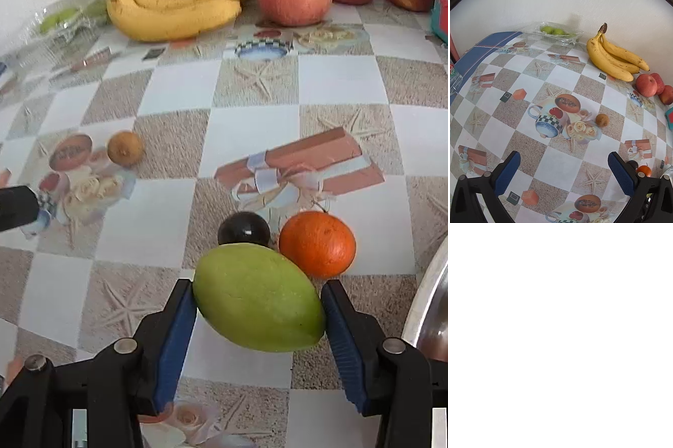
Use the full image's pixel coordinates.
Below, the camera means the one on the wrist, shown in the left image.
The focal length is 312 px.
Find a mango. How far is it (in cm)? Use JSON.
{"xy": [259, 304], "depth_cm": 9.9}
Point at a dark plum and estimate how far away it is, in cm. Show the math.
Pixel: (242, 230)
Edges: (218, 226), (270, 230)
Apparent size = sqrt((270 - 218)^2 + (230 - 226)^2) = 52 px
Actual size: about 2.6 cm
Distance = focal length * actual size / apparent size = 312 * 2.6 / 52 = 15.6 cm
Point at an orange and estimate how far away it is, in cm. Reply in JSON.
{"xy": [317, 244], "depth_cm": 13.6}
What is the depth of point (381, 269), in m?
0.156
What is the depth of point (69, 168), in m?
0.230
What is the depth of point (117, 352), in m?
0.070
